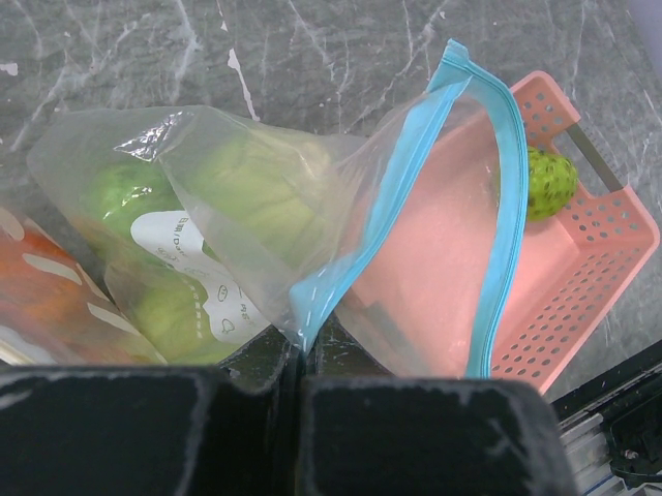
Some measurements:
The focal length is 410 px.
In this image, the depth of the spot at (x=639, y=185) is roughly 0.524 m.
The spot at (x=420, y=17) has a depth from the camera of 0.463 m.
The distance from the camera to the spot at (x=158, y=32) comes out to 0.362 m.
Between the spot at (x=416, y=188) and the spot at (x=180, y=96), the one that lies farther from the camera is the spot at (x=416, y=188).
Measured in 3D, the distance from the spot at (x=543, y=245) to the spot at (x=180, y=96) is 0.403 m.
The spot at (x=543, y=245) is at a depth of 0.448 m.
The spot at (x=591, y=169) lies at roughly 0.500 m from the camera.
